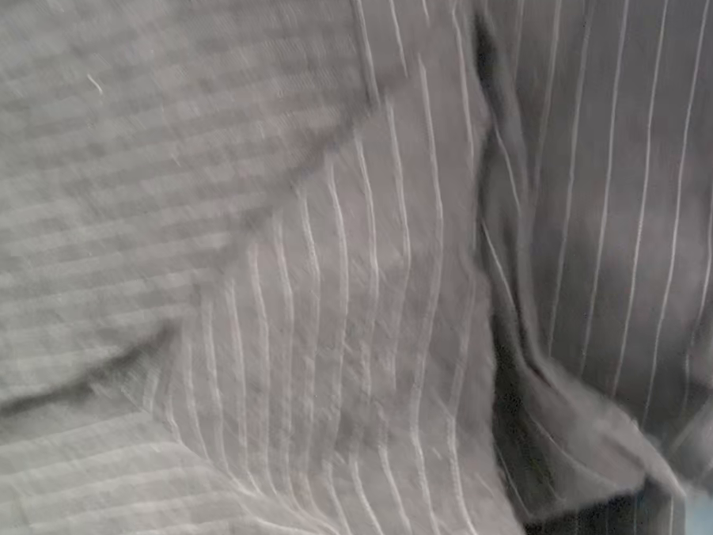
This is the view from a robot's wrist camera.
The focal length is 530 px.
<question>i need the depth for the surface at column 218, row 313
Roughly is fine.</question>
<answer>Somewhere near 211 millimetres.</answer>
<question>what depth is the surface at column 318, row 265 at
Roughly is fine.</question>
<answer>189 millimetres.</answer>
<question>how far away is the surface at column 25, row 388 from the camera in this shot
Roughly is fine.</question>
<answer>Roughly 250 millimetres.</answer>
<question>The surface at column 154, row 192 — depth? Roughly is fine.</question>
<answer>Approximately 226 millimetres.</answer>
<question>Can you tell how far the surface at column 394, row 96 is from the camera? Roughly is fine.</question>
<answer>Estimated at 183 millimetres.</answer>
